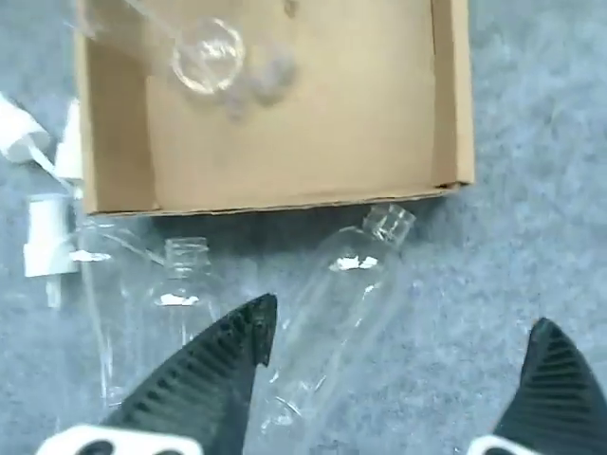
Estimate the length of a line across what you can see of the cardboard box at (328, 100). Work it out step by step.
Physical span ≈ 15.2 cm
Endpoints: (81, 115), (470, 93)
Span in pixels = √((470 − 81)² + (115 − 93)²) = 390 px
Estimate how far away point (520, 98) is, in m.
0.18
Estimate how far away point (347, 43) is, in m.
0.19
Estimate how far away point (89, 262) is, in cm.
22.5
